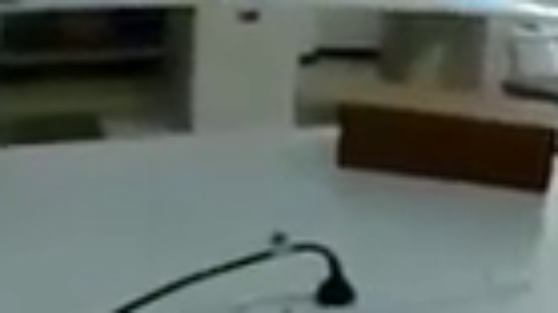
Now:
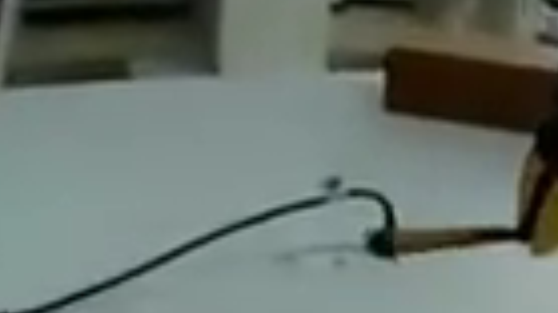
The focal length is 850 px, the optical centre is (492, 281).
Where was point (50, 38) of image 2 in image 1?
[25, 94]
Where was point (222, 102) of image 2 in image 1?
[183, 162]
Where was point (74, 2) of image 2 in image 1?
[47, 58]
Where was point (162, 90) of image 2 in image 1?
[127, 150]
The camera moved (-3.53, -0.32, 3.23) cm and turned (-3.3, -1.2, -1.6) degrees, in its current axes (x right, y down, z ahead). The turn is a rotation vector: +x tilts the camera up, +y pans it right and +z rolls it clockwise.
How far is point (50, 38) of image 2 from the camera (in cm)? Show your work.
In image 1: (25, 94)
Lens distortion: too large to triangulate
Estimated depth ~ 419.2 cm
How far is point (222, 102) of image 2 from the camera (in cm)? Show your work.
In image 1: (183, 162)
Lens distortion: too large to triangulate
Estimated depth ~ 107.7 cm
